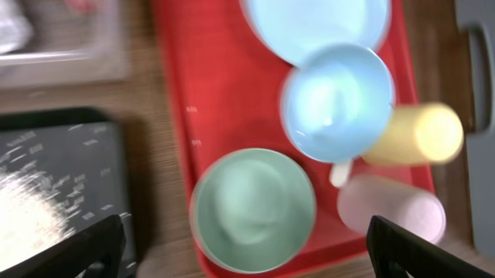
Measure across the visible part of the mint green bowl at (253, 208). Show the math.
Real span ≈ 12.2 cm
Edge pixels: (191, 210), (315, 210)
Apparent span = 315 − 191 = 124 px
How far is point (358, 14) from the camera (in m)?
0.314
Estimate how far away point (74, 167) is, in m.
0.253
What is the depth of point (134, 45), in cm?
27.1
